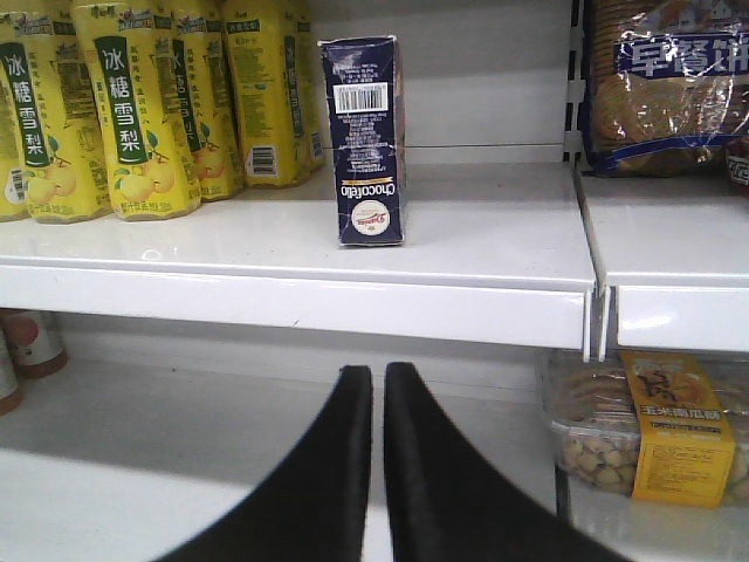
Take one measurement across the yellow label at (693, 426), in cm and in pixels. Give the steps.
Actual size ~ 7.4 cm
Edge pixels: (641, 431), (728, 424)
Size in pixels = sqrt((728 - 641)**2 + (431 - 424)**2) = 87 px
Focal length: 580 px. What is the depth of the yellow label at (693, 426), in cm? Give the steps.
Depth = focal length * actual size / size in pixels = 580 * 7.4 / 87 = 49.3 cm
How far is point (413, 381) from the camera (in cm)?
10.4
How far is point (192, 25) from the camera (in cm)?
47.3
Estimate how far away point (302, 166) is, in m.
0.576
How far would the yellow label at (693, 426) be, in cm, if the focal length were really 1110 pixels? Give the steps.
Depth = focal length * actual size / size in pixels = 1110 * 7.4 / 87 = 94.4 cm
